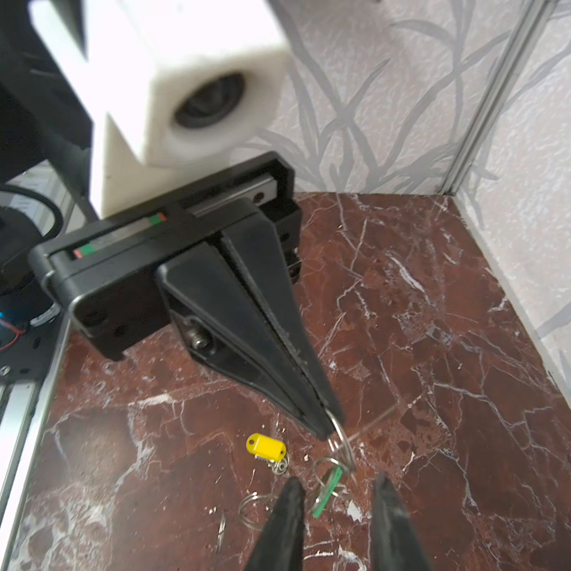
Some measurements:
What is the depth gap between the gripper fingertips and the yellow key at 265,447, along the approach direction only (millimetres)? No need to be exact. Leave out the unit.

226

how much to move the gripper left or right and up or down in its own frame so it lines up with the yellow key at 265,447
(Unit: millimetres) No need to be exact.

left 80 / down 244

